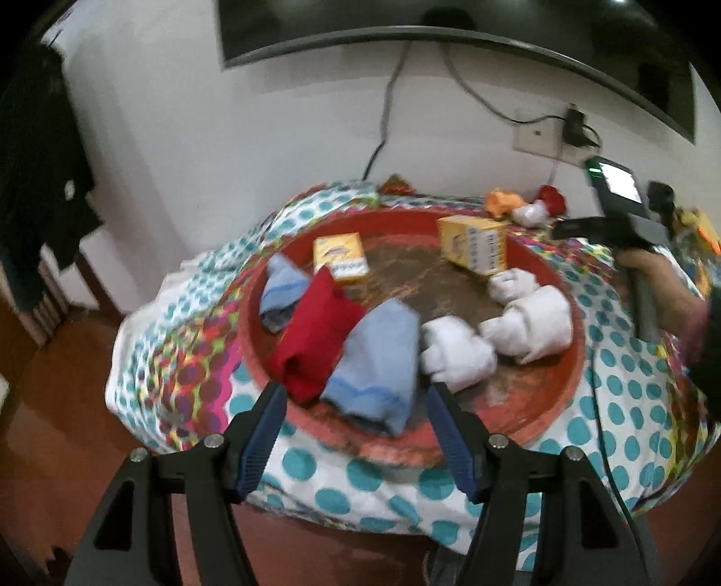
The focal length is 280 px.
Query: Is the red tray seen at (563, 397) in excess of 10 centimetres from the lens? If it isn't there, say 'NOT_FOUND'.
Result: yes
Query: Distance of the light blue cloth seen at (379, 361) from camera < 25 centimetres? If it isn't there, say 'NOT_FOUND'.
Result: yes
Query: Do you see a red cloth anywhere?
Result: yes
